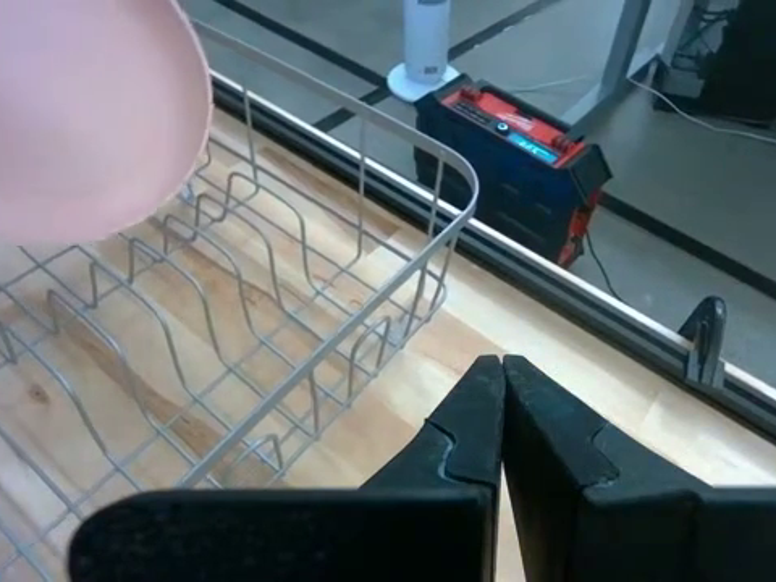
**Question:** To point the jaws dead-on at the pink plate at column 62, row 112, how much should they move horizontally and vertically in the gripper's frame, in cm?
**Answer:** The gripper should go 22.0 cm left and 4.5 cm up.

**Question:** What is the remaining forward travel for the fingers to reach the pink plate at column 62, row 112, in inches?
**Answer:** 7.4 in from the fingertips.

